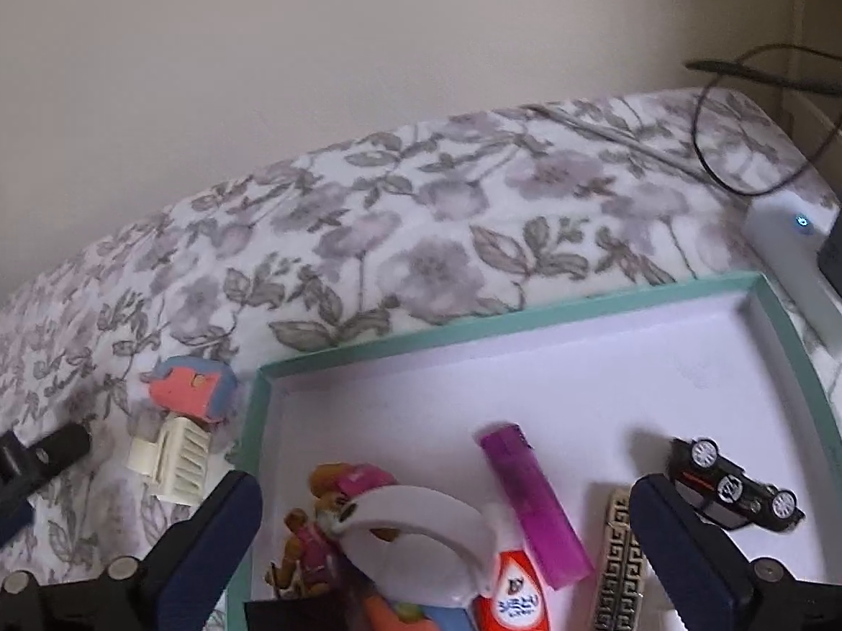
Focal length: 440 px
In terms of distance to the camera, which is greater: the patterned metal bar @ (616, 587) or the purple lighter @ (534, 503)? The purple lighter, I'd say.
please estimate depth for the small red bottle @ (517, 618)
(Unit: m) About 0.148 m from the camera.
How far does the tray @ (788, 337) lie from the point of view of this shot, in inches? The depth is 7.0 in.
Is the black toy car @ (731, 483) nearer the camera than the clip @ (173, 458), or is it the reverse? The black toy car is closer.
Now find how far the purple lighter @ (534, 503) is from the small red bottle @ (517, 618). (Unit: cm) roughly 5.2 cm
